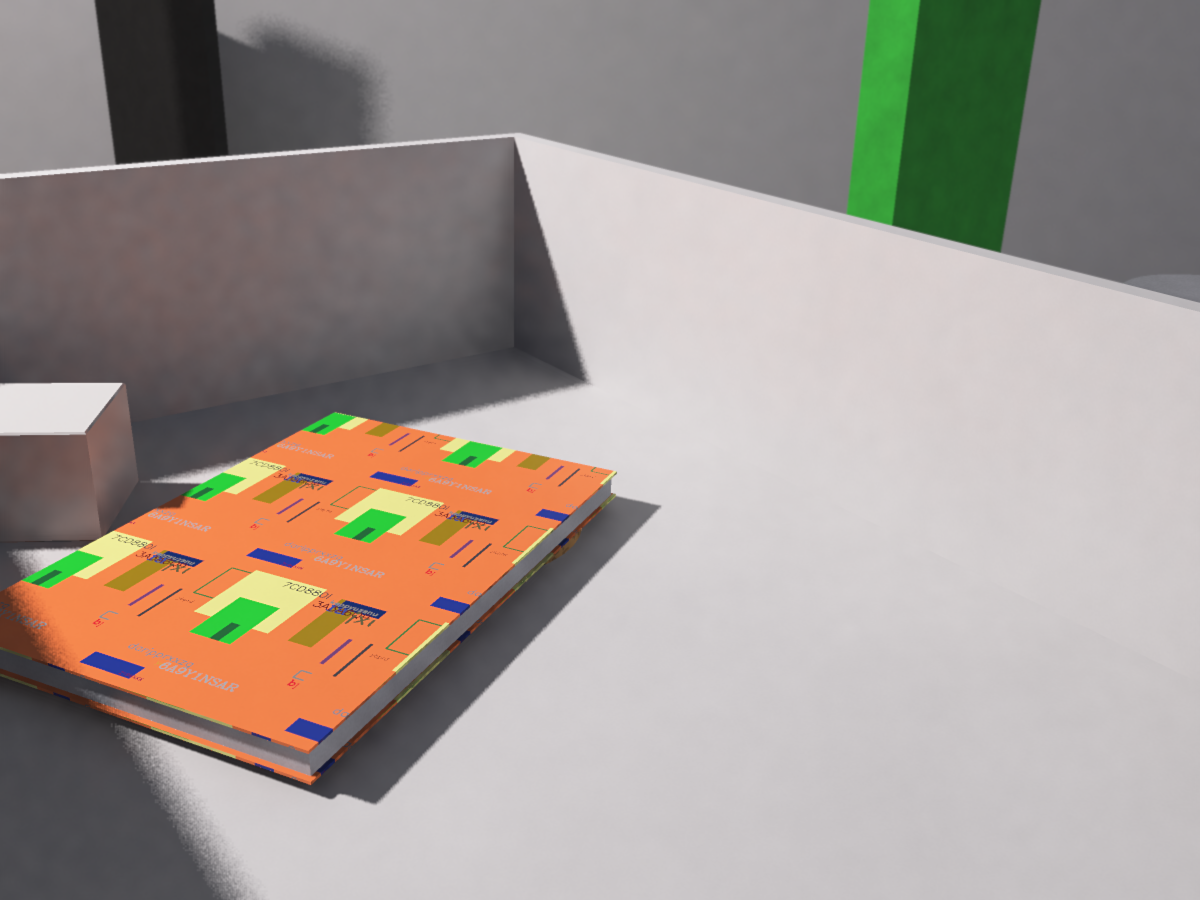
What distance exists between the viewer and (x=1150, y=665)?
0.396 metres

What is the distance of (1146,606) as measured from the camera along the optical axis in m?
0.396

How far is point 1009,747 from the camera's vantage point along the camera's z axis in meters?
0.353

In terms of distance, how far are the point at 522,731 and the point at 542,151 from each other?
0.355 m

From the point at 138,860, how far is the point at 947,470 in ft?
0.996

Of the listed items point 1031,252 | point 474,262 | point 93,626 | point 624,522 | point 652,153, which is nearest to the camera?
point 93,626

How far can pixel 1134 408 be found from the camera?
385 mm

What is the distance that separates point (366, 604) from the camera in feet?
1.274

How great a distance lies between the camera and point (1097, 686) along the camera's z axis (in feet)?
1.258

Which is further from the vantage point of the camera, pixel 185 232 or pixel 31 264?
pixel 185 232

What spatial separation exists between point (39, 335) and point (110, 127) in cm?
316.5

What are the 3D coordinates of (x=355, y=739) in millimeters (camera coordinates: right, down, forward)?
(-69, 82, 340)

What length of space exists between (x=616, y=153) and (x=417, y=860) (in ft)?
11.478

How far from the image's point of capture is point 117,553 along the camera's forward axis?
415mm

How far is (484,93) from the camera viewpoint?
3.512 metres

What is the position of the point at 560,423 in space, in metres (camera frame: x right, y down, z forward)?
(-0.019, -0.013, 0.578)

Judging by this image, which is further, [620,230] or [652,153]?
[652,153]

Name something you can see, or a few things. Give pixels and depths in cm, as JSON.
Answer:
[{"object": "book", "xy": [296, 588], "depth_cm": 39.6}]
